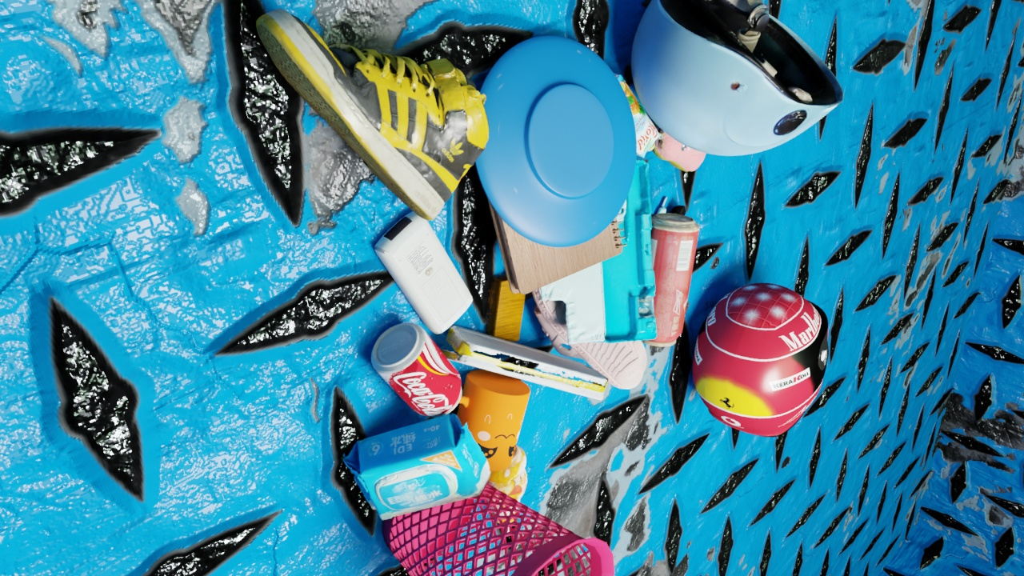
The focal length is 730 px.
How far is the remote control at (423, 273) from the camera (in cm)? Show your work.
Edges: (392, 225), (456, 321)
Physical span across the line of sight ~ 12.0 cm
Span in pixels = sqrt((456 - 392)**2 + (321 - 225)**2) = 115 px
Distance = focal length * physical span / span in pixels = 730 * 12.0 / 115 = 76.2 cm
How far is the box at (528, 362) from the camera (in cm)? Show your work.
Edges: (447, 340), (607, 389)
Physical span across the line of sight ~ 19.6 cm
Span in pixels = sqrt((607 - 447)**2 + (389 - 340)**2) = 167 px
Distance = focal length * physical span / span in pixels = 730 * 19.6 / 167 = 85.7 cm
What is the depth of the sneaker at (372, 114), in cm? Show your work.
Edges: (260, 16), (443, 207)
Physical span across the line of sight ~ 23.0 cm
Span in pixels = sqrt((443 - 260)**2 + (207 - 16)**2) = 265 px
Distance = focal length * physical span / span in pixels = 730 * 23.0 / 265 = 63.4 cm
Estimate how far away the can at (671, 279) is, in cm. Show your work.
Edges: (676, 213), (672, 344)
Physical span across the line of sight ~ 17.3 cm
Span in pixels = sqrt((676 - 672)**2 + (344 - 213)**2) = 131 px
Distance = focal length * physical span / span in pixels = 730 * 17.3 / 131 = 96.4 cm
